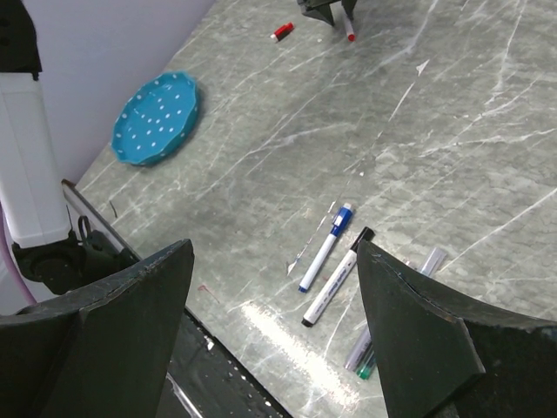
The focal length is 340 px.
What is the camera-frame offset (left/right, up/down, forward/back) of the black pen at (x=338, y=280) relative to the blue pen at (x=324, y=252)? [cm] Use signs: + is right and up and forward.
(1.4, -2.7, -1.8)
Is it true that advancing the gripper 4 centimeters would make its fingertips undershoot the darker pen at (x=357, y=351)?
no
Considering only the vertical axis of the image, is the darker pen at (x=357, y=351) down or up from the black pen at (x=338, y=280)?
down
Based on this photo, does the darker pen at (x=357, y=351) appear right of the end effector?
yes
